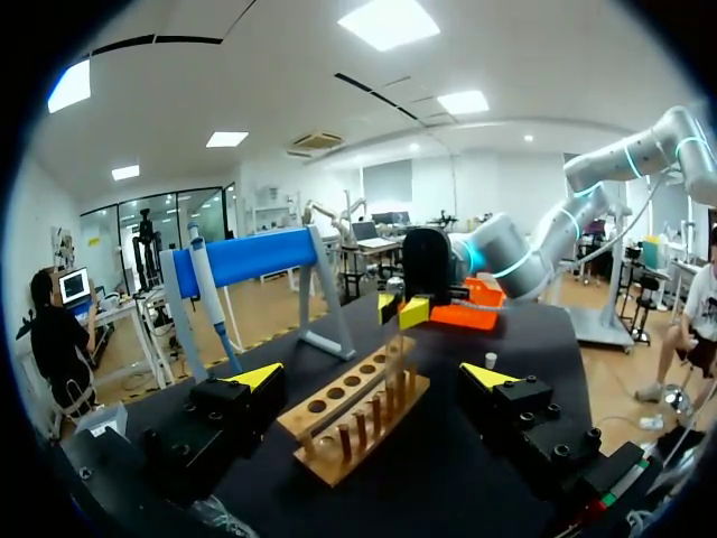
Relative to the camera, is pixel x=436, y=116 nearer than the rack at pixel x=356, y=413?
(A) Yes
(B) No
B
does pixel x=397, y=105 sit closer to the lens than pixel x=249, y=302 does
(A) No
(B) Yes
B
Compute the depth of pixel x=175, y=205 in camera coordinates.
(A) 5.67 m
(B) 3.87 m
B
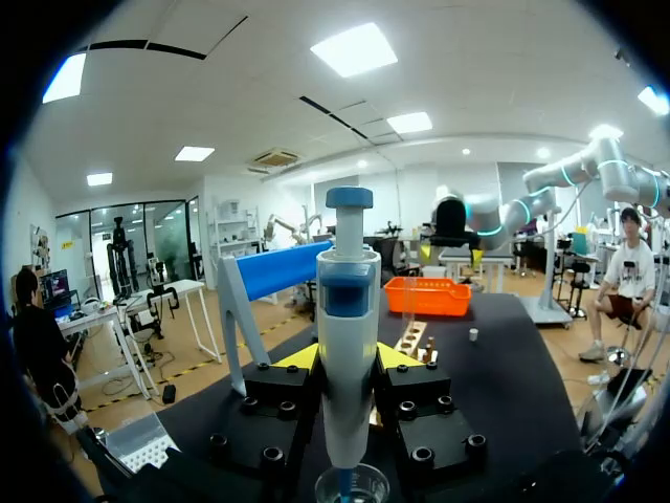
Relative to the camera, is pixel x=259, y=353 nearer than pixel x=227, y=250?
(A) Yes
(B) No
A
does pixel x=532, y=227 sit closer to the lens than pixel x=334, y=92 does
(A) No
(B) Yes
A
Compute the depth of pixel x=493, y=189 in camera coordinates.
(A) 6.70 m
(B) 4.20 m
B
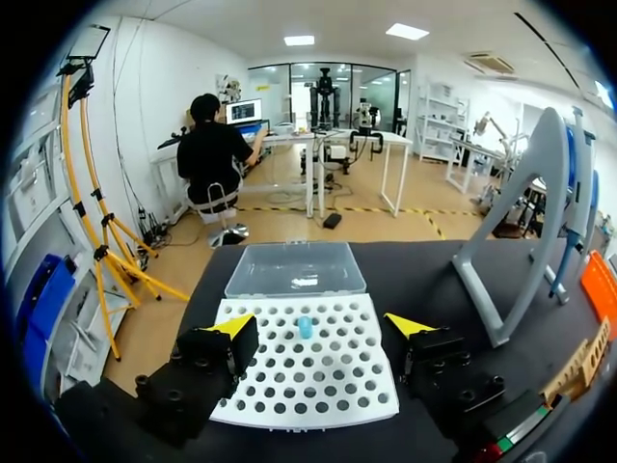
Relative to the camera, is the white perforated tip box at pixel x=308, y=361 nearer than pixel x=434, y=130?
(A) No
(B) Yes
B
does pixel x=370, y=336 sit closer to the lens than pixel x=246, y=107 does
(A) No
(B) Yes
B
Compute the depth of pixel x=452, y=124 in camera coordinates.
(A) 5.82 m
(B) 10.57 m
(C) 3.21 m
C
